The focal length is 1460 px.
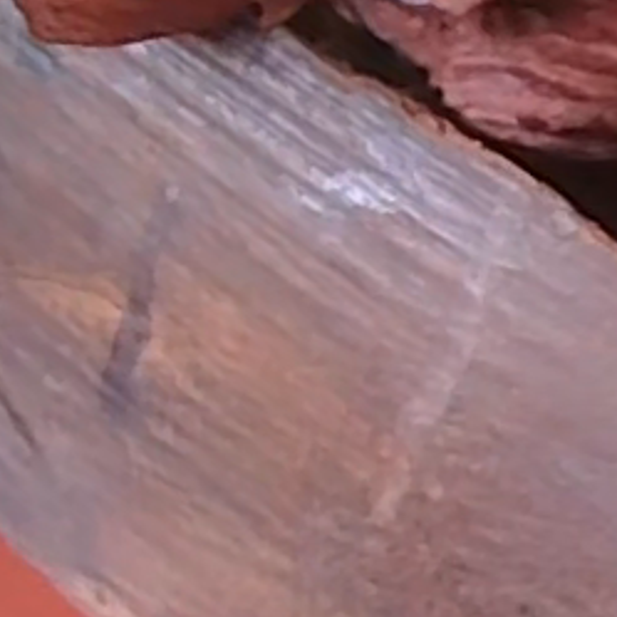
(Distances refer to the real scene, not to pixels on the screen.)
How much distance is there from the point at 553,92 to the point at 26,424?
0.447 ft

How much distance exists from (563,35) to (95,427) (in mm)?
124

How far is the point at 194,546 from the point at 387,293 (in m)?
0.07

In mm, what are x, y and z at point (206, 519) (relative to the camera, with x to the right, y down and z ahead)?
(-19, 40, 278)

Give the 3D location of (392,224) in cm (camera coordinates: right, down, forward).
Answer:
(1.4, -1.4, 23.9)

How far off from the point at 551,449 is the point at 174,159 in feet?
0.28

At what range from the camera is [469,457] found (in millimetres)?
239

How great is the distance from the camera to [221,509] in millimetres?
275

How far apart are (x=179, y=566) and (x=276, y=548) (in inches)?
1.13

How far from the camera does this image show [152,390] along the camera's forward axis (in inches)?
10.90

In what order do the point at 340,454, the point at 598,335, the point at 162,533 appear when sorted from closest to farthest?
1. the point at 598,335
2. the point at 340,454
3. the point at 162,533

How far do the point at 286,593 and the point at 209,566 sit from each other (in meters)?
0.02

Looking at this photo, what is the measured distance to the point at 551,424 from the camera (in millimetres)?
231

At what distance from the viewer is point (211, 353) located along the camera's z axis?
10.43 inches

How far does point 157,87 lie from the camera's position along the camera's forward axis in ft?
0.86

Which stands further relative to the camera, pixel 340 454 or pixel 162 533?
pixel 162 533

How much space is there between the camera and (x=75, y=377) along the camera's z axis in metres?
0.29

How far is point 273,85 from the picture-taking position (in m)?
0.25

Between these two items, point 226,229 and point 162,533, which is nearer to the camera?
point 226,229

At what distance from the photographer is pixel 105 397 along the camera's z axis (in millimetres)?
285

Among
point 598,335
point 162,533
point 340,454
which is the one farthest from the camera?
point 162,533

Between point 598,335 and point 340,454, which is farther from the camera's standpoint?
point 340,454

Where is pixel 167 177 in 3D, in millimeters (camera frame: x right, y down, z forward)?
(-25, -23, 262)
